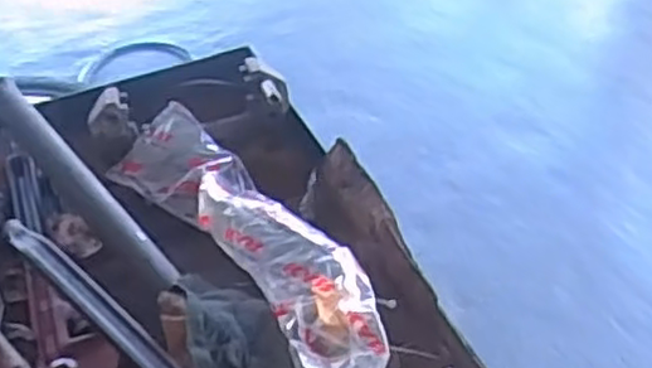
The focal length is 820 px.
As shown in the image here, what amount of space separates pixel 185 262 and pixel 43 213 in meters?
0.146

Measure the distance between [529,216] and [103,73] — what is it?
3.843 ft

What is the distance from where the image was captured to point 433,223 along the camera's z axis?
200.1 centimetres

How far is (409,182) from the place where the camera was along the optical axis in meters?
2.103

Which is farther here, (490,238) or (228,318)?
(490,238)

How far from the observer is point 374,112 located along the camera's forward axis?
89.74 inches

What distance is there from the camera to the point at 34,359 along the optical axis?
2.275 ft

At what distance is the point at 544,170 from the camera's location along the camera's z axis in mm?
2101

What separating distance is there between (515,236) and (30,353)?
1450 mm

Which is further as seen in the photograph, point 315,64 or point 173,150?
point 315,64

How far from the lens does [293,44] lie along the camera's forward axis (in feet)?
8.208

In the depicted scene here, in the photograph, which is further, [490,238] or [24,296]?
[490,238]

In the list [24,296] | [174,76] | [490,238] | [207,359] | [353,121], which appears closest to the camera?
[207,359]

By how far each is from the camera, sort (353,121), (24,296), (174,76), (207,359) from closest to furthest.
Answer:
(207,359), (24,296), (174,76), (353,121)

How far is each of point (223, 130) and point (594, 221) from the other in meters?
1.316

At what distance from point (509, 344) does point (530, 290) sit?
6.37 inches

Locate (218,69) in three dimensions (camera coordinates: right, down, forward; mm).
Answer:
(-119, -127, 927)

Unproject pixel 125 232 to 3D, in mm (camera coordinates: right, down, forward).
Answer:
(-176, 43, 741)

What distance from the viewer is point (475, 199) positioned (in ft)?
6.735

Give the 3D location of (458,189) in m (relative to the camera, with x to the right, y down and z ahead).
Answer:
(0.340, 0.015, 2.082)

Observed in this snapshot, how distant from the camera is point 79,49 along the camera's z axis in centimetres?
245.5

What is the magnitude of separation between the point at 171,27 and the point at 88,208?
1836mm

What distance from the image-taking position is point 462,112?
7.495 ft
